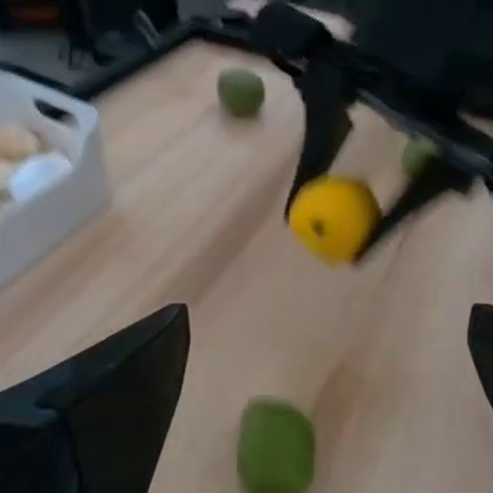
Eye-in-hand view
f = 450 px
Compared with panning right, does panning the camera left carry less or more chance of the yellow fruit seen at (336, 207) blocking the middle of the view?
Less
To hold on to the yellow fruit seen at (336, 207) for as long as possible while panning, which way should the camera go, left or right?
Right
